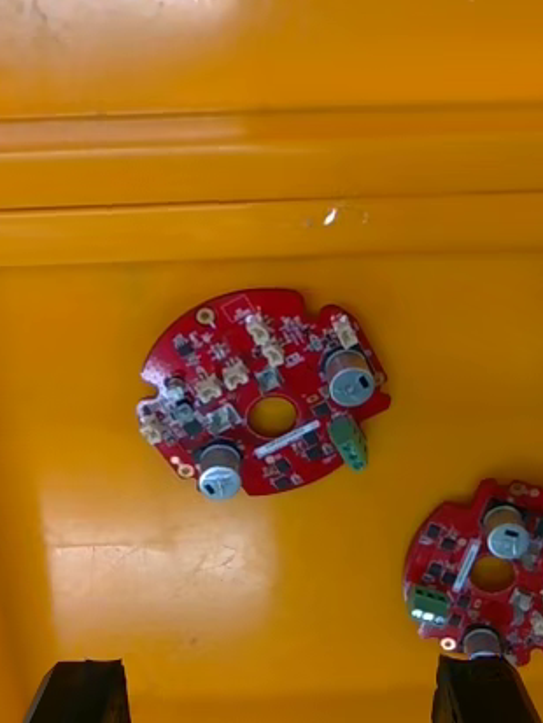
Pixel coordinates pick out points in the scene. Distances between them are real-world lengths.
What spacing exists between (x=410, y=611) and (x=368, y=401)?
100mm

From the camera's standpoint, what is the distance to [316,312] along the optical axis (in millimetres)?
254

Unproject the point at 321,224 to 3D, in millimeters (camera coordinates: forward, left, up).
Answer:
(182, -13, 36)

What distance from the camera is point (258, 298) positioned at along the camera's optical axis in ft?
0.80

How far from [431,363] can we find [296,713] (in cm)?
19.2

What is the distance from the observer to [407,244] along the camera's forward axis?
0.18 m

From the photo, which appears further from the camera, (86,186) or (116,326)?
(116,326)

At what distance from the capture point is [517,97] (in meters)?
0.23

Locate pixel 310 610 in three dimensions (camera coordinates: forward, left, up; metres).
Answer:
(0.312, -0.018, -0.113)

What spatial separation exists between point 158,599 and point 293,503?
0.08 meters

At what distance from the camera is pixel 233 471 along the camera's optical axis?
25.9 centimetres

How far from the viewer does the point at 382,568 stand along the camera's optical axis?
302 millimetres

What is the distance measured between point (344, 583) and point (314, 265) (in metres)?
0.15

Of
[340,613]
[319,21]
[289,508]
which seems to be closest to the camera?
[319,21]

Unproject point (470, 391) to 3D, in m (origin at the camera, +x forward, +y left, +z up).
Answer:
(0.269, -0.078, -0.012)

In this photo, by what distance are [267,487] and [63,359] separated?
0.313ft

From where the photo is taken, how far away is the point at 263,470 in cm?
27.9

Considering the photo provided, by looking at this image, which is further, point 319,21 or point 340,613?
point 340,613

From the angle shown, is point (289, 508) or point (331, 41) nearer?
point (331, 41)

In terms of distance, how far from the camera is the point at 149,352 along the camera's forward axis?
9.95 inches

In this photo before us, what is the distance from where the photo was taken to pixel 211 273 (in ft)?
0.82

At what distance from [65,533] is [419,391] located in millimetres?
160

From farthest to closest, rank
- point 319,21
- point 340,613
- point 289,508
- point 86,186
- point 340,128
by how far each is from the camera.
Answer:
point 340,613 → point 289,508 → point 319,21 → point 340,128 → point 86,186
